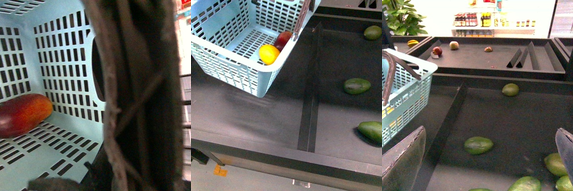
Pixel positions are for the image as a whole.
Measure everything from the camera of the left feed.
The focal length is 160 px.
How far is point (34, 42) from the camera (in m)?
0.30
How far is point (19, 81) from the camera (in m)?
0.32
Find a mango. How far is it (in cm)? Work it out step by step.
Position in the image: (19, 115)
Opposite edges: (12, 98), (25, 133)
Apparent size = sqrt((25 - 12)^2 + (133 - 98)^2) = 37 px
Physical size: about 6.8 cm
Distance from the camera = focal length * physical size / apparent size = 160 * 6.8 / 37 = 29.4 cm
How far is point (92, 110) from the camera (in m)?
0.28
